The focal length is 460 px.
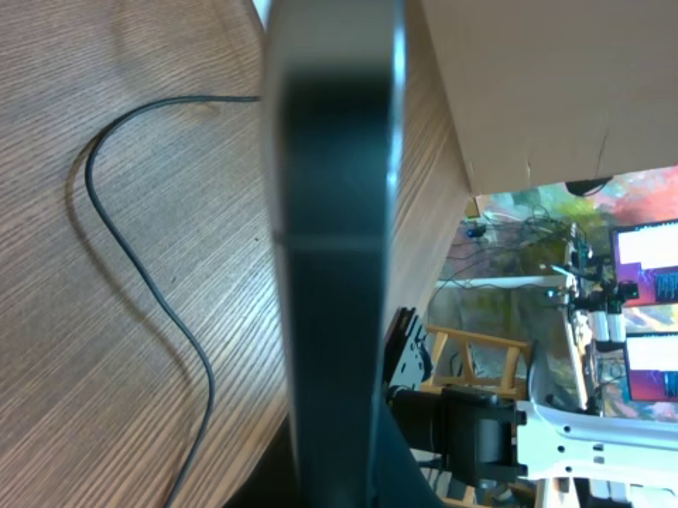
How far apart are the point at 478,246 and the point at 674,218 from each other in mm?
918

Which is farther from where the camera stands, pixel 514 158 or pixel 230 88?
pixel 514 158

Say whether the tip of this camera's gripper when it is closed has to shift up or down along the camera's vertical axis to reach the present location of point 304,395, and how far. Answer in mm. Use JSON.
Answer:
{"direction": "up", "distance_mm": 17}

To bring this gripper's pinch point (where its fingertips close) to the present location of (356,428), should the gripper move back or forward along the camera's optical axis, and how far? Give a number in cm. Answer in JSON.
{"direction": "back", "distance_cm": 3.7}

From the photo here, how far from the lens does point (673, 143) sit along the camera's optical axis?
0.69 meters

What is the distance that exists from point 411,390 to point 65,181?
39.9cm

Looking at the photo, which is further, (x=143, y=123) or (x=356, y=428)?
(x=143, y=123)

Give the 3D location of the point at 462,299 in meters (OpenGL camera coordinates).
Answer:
(0.666, -0.248, -2.469)

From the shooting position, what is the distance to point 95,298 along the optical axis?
0.27 m

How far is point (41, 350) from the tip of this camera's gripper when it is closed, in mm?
222

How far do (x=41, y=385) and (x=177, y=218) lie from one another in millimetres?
134

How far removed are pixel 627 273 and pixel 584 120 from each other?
1.85 metres

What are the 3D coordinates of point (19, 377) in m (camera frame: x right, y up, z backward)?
(-0.168, -0.065, -0.238)

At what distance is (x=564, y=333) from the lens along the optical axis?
2.02m

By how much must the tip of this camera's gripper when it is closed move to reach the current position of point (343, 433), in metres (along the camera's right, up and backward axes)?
(0.001, 0.011, 0.037)

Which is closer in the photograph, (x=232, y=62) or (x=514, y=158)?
(x=232, y=62)

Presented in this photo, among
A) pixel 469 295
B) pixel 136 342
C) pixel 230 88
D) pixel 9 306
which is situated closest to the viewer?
pixel 9 306

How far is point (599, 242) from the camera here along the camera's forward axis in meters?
2.29

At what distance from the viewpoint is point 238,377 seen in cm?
36.7

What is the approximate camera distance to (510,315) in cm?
229.1

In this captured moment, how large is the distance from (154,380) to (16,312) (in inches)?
3.82

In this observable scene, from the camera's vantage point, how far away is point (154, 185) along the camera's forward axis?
0.31 metres

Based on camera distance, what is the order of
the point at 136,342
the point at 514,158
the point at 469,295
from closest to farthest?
the point at 136,342
the point at 514,158
the point at 469,295

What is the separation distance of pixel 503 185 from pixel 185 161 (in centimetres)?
68.4

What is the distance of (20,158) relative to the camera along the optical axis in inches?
9.58

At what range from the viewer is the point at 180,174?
0.33m

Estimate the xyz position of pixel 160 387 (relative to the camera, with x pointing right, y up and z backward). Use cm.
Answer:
(-12.0, -9.0, -30.7)
